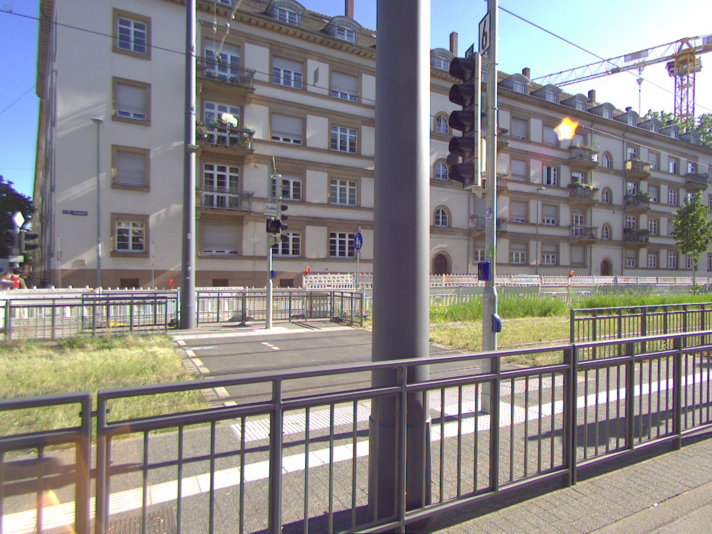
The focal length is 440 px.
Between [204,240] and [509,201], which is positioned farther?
[509,201]

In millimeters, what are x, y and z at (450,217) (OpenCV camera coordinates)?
(6784, -3400, 30955)

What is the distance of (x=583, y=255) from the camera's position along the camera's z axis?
3754cm

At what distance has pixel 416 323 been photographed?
12.7 m

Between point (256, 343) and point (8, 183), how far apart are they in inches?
2154

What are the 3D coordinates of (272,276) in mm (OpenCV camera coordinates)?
(-4718, 522, 25226)

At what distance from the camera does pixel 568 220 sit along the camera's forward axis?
36.7 metres

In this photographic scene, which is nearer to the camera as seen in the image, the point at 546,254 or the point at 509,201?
the point at 509,201

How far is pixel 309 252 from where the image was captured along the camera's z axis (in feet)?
86.1

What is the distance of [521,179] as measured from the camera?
112ft

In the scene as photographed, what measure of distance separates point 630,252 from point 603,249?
4534 millimetres

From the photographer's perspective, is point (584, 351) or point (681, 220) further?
point (681, 220)

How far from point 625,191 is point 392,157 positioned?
45414 millimetres

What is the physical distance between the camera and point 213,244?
2405 centimetres

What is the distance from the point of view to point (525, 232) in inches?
1351

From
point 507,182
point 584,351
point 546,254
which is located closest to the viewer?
point 584,351

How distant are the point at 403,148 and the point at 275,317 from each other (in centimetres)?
1276

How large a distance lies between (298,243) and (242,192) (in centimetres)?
419

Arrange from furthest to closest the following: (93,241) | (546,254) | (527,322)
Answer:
(546,254), (93,241), (527,322)

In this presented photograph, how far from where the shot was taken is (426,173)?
2511mm

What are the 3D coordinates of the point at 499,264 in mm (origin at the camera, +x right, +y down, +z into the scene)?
(11016, -204, 33052)

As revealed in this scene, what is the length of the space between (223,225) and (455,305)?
1435cm

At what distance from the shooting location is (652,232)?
42259 mm
